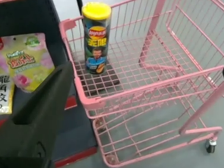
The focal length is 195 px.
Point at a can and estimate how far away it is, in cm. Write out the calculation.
Location: (96, 38)
Endpoints: (84, 38), (107, 38)
Size in the image = 107 - 84 = 23 px
Physical size ≈ 5.8 cm
Distance from the camera = focal length × physical size / size in the image = 195 × 5.8 / 23 = 49.2 cm
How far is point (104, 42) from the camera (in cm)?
51.2
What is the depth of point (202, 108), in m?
0.593
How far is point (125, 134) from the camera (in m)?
1.058
